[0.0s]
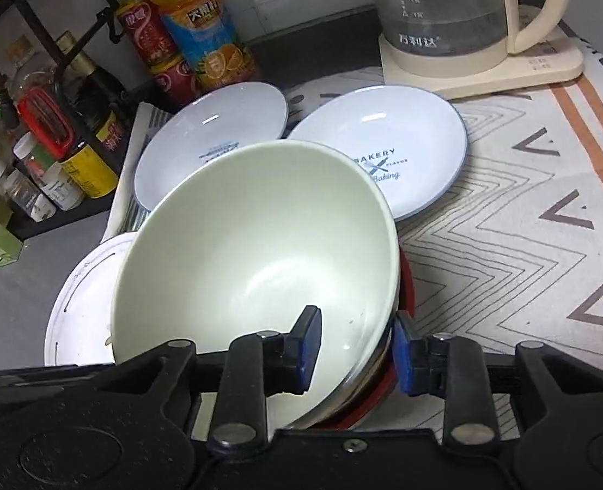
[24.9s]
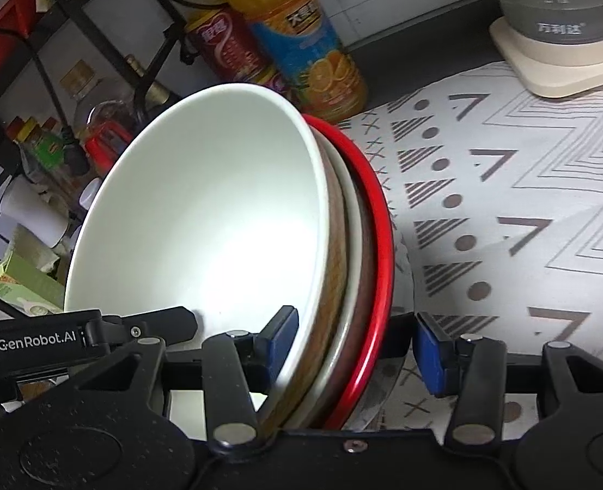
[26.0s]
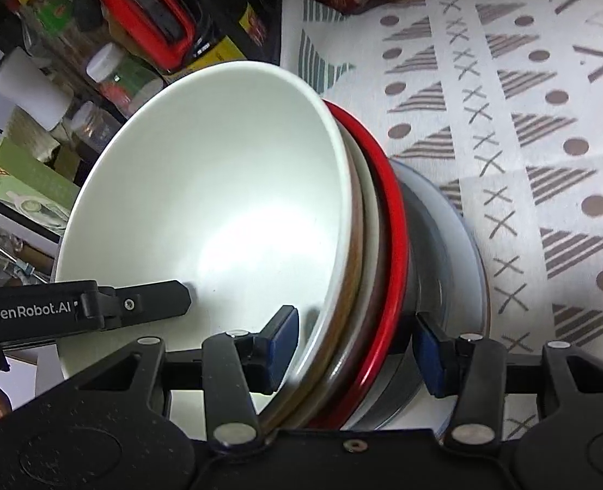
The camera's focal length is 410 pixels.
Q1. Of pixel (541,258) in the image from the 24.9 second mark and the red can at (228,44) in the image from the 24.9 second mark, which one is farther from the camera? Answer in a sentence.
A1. The red can at (228,44) in the image from the 24.9 second mark is the farther one.

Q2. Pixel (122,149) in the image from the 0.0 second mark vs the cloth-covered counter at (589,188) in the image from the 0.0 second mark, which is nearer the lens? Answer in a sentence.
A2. That would be the cloth-covered counter at (589,188) in the image from the 0.0 second mark.

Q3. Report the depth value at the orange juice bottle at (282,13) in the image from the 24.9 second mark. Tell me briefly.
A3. I'd estimate 37 centimetres.

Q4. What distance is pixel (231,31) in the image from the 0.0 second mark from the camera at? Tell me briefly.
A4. Estimated at 46 centimetres.

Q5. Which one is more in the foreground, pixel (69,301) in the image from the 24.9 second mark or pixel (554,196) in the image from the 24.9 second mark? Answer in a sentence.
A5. Pixel (69,301) in the image from the 24.9 second mark is nearer.

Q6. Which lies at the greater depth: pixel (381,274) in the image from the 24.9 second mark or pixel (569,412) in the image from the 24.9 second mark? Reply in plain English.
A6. Pixel (381,274) in the image from the 24.9 second mark, by depth.

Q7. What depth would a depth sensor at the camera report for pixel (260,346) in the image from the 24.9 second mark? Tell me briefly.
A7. I'd say 11 centimetres.

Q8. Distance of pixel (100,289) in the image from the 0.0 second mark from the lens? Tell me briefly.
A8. About 42 centimetres.

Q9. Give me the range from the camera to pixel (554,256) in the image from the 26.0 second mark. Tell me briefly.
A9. About 21 centimetres from the camera.

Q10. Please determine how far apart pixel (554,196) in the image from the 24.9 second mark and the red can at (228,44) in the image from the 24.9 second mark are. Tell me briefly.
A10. roughly 38 centimetres

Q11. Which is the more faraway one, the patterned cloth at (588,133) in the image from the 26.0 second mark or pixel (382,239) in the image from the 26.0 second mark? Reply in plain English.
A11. Farther: the patterned cloth at (588,133) in the image from the 26.0 second mark

